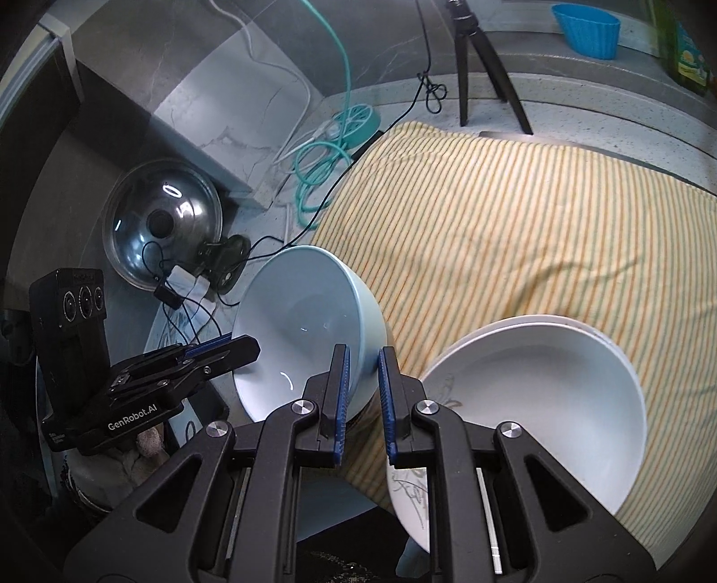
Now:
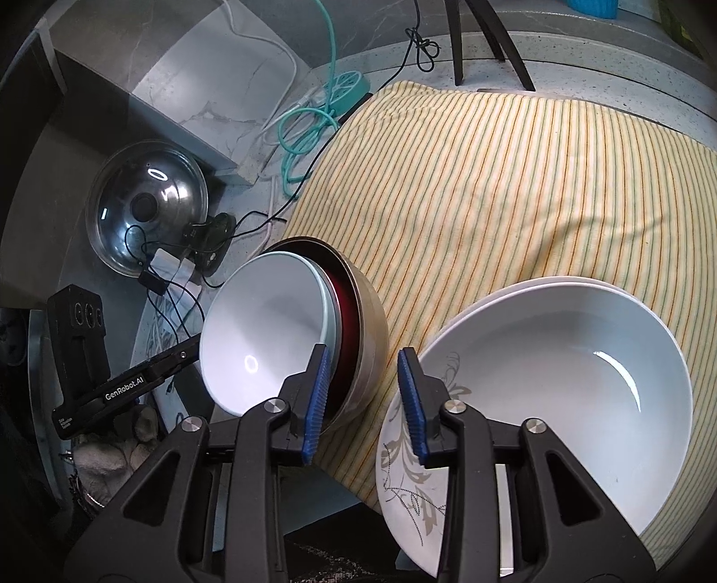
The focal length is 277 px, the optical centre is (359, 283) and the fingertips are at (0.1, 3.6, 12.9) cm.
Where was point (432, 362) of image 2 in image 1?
[431, 382]
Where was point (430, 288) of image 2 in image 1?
[432, 320]
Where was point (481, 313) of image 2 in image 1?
[472, 344]
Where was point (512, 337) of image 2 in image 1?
[495, 364]
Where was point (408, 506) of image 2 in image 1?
[419, 509]
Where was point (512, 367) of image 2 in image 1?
[496, 388]
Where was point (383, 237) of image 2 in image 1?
[392, 273]
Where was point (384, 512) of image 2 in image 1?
[398, 514]
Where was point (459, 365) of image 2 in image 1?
[453, 384]
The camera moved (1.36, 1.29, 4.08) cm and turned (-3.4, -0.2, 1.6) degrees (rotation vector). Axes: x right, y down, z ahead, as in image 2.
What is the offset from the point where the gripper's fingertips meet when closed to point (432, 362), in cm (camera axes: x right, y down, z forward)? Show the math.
Same point in image 1: (431, 382)
Lens distortion: small
With the camera's turn undone = (431, 382) rotated by (3.4, 0.2, -1.6) degrees = (433, 362)
Shift in x = 433 − 432 = 1 px, too small to triangulate
Depth ≈ 13.8 cm
Right of the camera ≈ 3.8 cm
Down from the camera ≈ 4.1 cm
Offset = (right, down, depth) − fingertips = (3.8, 4.1, 13.8) − (0.1, 3.6, 12.9) = (3.7, 0.5, 0.9) cm
Between the fingers? maybe
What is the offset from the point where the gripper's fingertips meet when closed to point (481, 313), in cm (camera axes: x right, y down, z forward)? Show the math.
Same point in image 1: (472, 344)
Lens distortion: too large to triangulate
Depth ≈ 12.8 cm
Right of the camera ≈ 6.0 cm
Down from the camera ≈ 1.5 cm
Offset = (right, down, depth) − fingertips = (6.0, 1.5, 12.8) − (0.1, 3.6, 12.9) = (5.9, -2.1, -0.1) cm
Between the fingers? no
